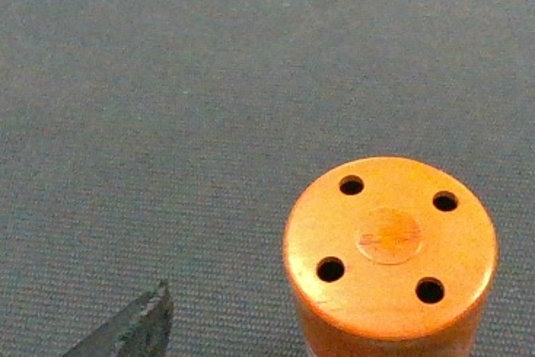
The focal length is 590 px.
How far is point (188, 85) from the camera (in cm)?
28.5
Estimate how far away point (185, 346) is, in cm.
19.4
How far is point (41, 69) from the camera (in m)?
0.30
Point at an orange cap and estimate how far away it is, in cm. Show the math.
Pixel: (392, 302)
Opposite edges: (286, 270), (475, 330)
Span in the image = √((475 − 286)² + (330 − 270)²) = 198 px
Physical span ≈ 4.1 cm
Distance = focal length × physical span ÷ span in the image = 590 × 4.1 ÷ 198 = 12.2 cm
